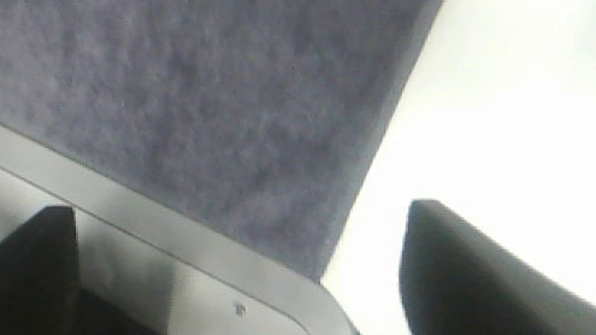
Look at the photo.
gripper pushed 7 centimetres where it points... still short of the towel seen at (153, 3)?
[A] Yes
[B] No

A

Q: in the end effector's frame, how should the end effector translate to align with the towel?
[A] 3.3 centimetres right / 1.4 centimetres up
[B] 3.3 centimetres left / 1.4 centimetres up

B

